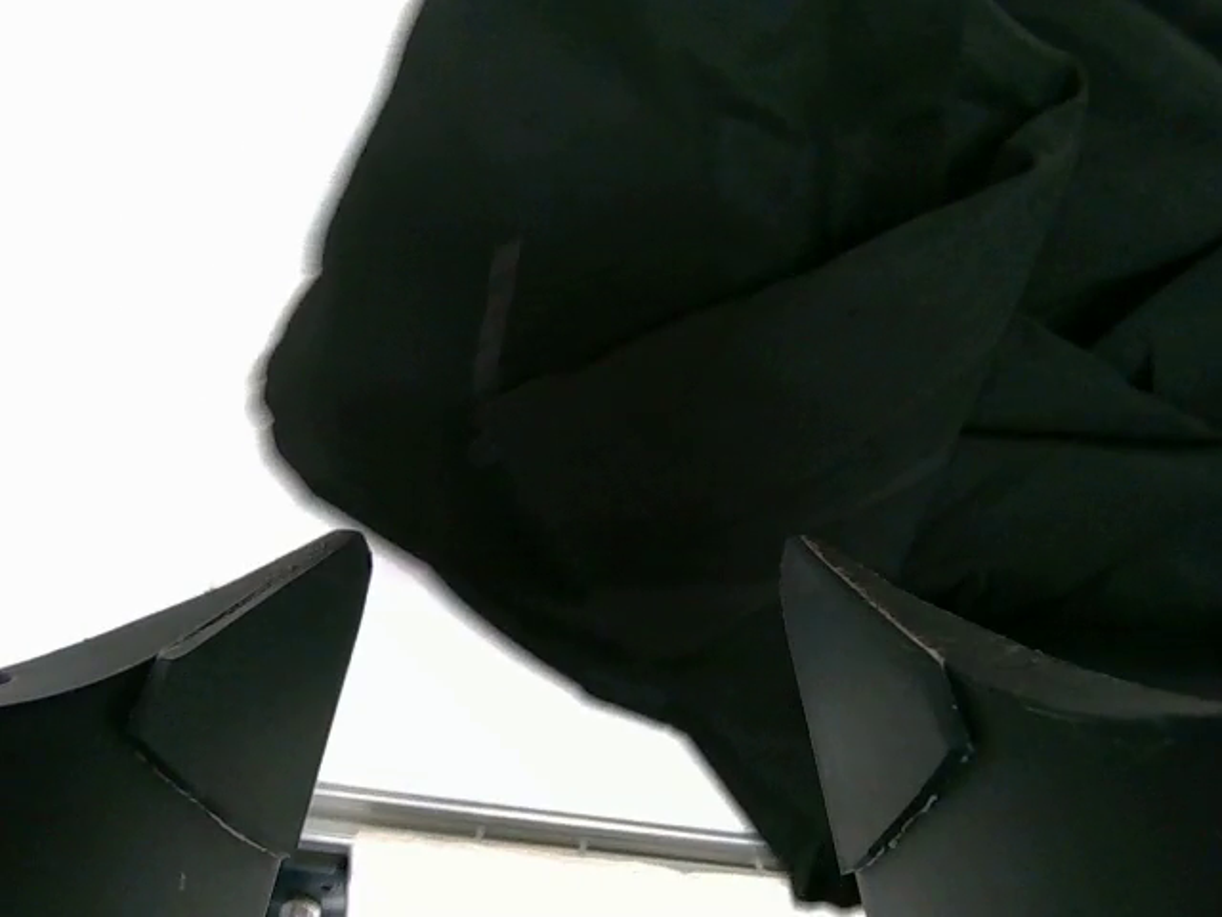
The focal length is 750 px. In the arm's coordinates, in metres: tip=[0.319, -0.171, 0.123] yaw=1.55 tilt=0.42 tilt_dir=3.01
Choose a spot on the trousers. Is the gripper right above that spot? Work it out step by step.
Trousers: at (764, 306)
Where the gripper would land: (567, 419)
Error right in the picture ~ 0.051 m
Error up in the picture ~ 0.031 m
Picture right, in the arm's axes = (cos(yaw), sin(yaw)) = (cos(1.55), sin(1.55)) = (0.021, 1.000)
Picture up, in the arm's axes = (-sin(yaw), cos(yaw)) = (-1.000, 0.021)
Move = error right * picture right + error up * picture up = 0.051 * (0.021, 1.000) + 0.031 * (-1.000, 0.021) = (-0.030, 0.052) m
Goal = tip + move = (0.319, -0.171) + (-0.030, 0.052) = (0.289, -0.119) m
Length of the move = sqrt((-0.030)**2 + 0.052**2) = 0.060 m
Lined up (within 0.02 m)? 0.060 >= 0.02, so no
